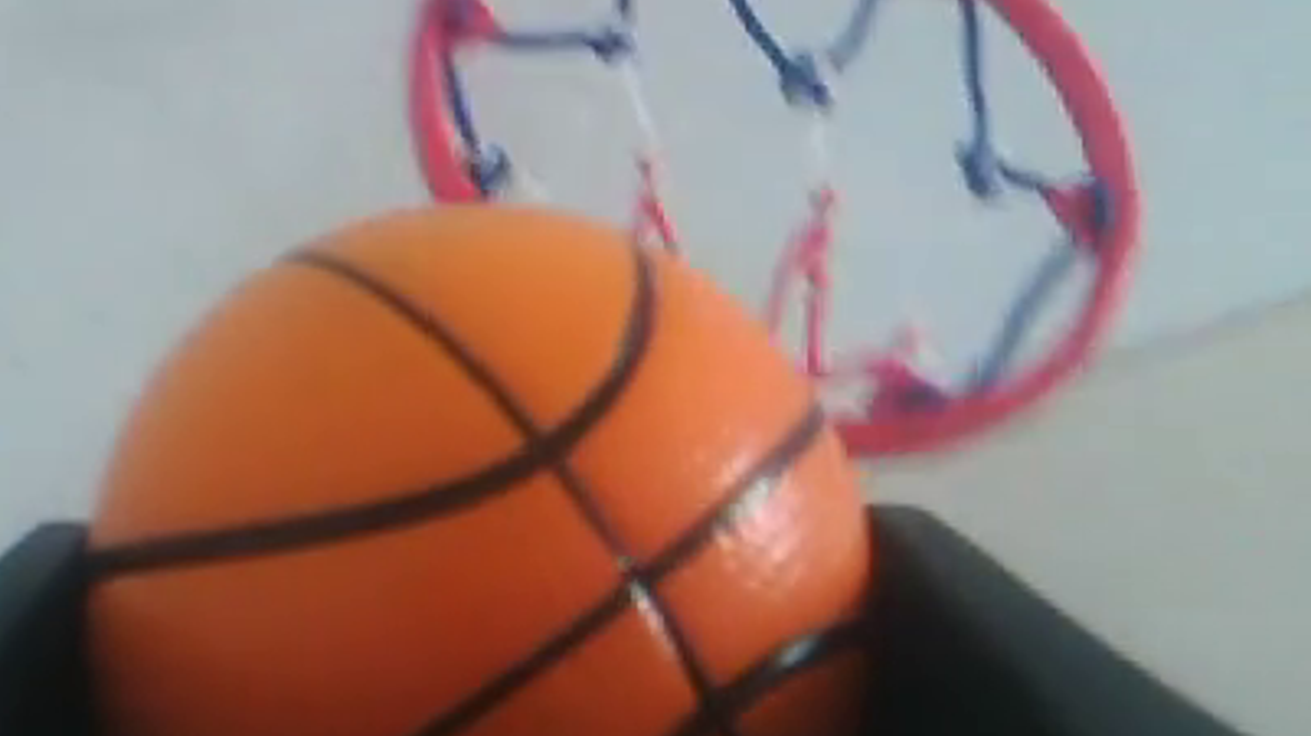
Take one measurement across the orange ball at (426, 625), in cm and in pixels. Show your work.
True span ~ 5.0 cm
Endpoints: (89, 608), (853, 648)
Span in the image = sqrt((853 - 89)**2 + (648 - 608)**2) = 765 px
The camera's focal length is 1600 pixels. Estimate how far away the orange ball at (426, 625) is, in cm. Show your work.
Distance = focal length * true span / span in the image = 1600 * 5.0 / 765 = 10.5 cm
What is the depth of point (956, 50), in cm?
34.5
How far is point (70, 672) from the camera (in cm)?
10.3
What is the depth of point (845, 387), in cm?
44.4
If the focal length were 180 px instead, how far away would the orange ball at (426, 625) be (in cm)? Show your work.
Distance = focal length * true span / span in the image = 180 * 5.0 / 765 = 1.2 cm
